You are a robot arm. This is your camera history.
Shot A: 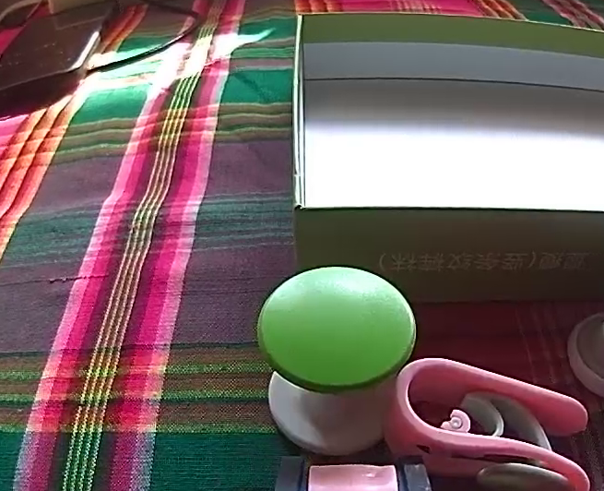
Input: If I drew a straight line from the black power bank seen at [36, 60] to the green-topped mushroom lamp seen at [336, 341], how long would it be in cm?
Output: 28.4 cm
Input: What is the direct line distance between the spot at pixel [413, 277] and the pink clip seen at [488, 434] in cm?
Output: 5.1 cm
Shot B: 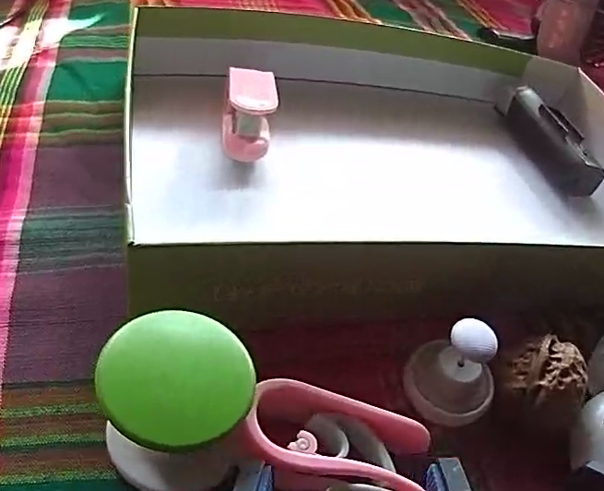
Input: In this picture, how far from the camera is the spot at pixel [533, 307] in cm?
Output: 18.6 cm
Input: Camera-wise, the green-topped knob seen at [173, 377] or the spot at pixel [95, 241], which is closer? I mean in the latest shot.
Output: the green-topped knob seen at [173, 377]
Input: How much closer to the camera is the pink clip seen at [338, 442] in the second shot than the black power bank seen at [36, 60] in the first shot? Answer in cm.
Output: 17.7 cm
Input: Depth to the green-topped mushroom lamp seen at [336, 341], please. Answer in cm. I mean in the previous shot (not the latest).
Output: 11.4 cm
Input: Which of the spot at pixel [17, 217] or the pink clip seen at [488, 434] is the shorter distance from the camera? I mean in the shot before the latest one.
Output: the pink clip seen at [488, 434]
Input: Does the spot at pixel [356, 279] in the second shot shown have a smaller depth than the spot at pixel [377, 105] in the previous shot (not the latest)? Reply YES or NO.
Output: YES
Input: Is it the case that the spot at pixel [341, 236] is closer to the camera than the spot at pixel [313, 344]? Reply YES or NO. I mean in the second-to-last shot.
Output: NO
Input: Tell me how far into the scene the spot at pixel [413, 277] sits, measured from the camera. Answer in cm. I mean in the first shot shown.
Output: 15.4 cm
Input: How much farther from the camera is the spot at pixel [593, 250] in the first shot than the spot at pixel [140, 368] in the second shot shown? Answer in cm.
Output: 3.5 cm
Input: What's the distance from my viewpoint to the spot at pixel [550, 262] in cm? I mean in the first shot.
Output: 14.9 cm
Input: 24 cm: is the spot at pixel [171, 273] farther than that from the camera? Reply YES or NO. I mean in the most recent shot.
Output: NO
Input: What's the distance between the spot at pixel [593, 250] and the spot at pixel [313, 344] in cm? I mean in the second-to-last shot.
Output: 8.7 cm
